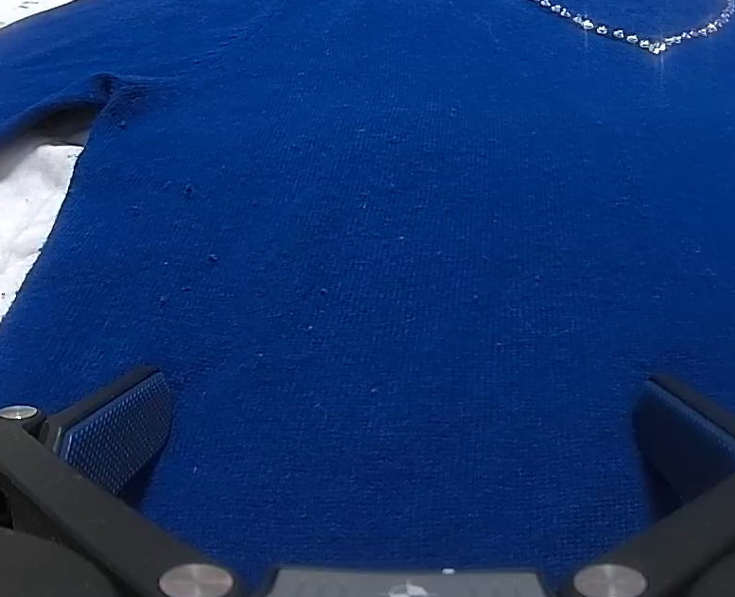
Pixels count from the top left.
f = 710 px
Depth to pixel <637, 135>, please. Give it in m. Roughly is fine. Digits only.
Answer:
0.22
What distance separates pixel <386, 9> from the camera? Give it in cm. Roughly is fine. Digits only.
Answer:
29
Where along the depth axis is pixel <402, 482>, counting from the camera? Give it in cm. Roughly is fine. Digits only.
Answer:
13
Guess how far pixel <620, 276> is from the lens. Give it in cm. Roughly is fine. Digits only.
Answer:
17
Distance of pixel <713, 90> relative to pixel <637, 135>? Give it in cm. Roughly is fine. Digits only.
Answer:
6
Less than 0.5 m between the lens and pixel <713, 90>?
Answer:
yes
